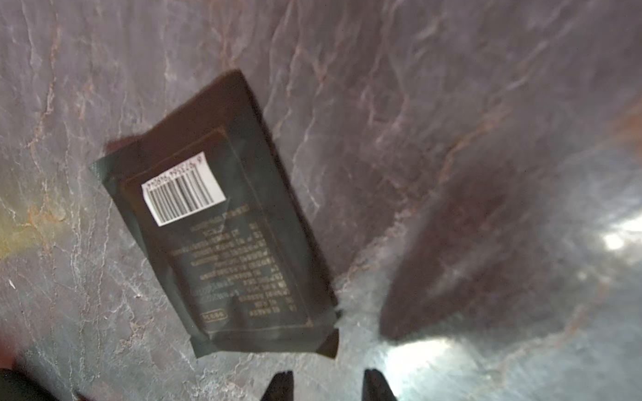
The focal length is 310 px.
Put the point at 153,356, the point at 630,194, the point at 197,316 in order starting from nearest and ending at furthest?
the point at 630,194, the point at 197,316, the point at 153,356

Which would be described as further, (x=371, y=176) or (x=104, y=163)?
(x=104, y=163)

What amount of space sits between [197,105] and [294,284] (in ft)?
0.206

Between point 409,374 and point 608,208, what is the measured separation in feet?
0.231

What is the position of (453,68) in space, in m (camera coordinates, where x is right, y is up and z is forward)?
(0.029, 0.026, 0.068)

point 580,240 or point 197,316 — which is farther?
point 197,316

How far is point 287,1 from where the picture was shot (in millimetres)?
79

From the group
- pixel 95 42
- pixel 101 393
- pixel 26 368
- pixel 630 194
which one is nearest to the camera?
pixel 630 194

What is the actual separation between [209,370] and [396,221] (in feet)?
0.415

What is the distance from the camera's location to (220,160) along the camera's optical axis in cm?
10.1

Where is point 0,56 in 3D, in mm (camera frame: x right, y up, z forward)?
(-139, 58, 138)

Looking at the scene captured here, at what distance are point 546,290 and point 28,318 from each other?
1.097 ft

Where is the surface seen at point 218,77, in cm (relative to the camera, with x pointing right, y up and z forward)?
(-3.1, 3.4, 9.4)

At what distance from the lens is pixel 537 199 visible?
69mm

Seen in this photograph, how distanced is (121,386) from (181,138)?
7.60 inches

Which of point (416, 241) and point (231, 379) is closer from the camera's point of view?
point (416, 241)

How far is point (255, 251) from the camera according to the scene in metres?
0.109

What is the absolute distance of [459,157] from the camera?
73mm

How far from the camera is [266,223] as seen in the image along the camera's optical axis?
10.3 centimetres

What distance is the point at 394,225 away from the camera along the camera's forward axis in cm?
8.6

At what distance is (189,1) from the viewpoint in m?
0.090

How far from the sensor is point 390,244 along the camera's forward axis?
0.289 feet

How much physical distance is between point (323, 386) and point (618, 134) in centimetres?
11.5
